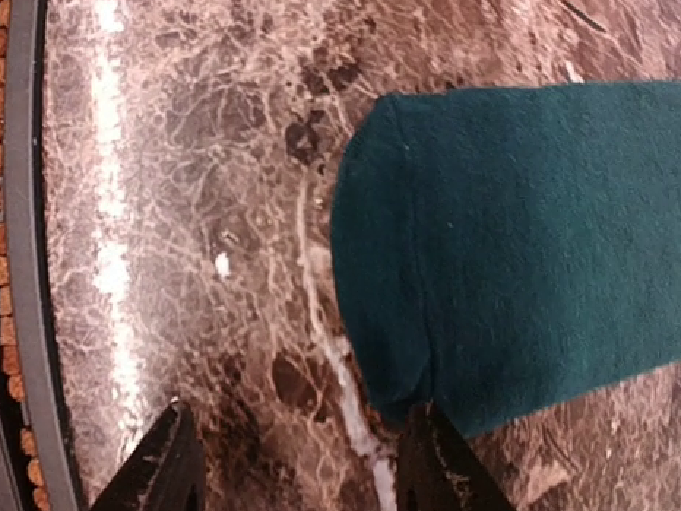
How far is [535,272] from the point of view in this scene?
0.386ft

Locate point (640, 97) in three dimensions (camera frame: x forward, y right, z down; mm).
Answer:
(123, 88, -45)

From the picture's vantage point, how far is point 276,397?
11.3 cm

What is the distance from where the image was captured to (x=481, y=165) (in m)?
0.11

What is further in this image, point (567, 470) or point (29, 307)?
point (567, 470)

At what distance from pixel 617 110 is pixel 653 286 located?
0.165ft

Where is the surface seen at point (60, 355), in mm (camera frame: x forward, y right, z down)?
(103, -65, 24)

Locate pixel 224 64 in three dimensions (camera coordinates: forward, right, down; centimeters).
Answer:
(10.7, -2.6, -4.4)

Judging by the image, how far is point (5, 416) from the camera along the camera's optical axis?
4.02 inches

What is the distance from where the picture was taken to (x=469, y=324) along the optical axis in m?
0.12

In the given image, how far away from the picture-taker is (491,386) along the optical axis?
11.7 cm

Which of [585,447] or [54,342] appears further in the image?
[585,447]

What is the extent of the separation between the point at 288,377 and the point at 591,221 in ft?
0.28

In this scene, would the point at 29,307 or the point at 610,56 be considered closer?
the point at 29,307

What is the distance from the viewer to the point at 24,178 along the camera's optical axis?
0.10 metres

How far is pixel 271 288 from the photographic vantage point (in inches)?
4.38

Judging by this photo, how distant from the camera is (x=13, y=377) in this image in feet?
0.35

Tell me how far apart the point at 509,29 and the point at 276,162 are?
2.80 inches

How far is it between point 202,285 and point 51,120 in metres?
0.05

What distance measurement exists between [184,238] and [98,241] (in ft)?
0.07

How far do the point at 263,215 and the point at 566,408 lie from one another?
97 millimetres
